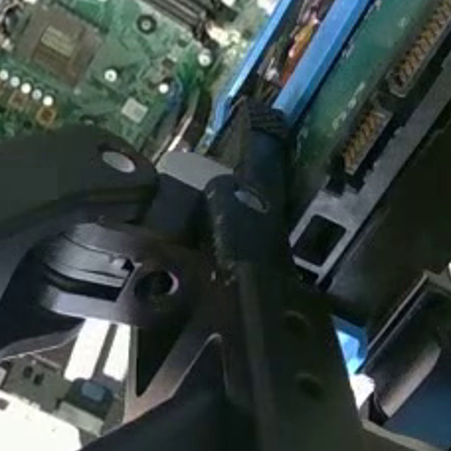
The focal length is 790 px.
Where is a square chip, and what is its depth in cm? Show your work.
Location: (56, 42)
Edge pixels: (26, 24), (89, 60)
Size in pixels = √((89 − 26)² + (60 − 24)²) = 73 px
Real size ≈ 4.1 cm
Depth = focal length × real size ÷ size in pixels = 790 × 4.1 ÷ 73 = 44.4 cm
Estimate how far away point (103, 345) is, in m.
0.480
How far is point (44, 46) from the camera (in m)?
0.460
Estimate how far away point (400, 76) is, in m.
0.120
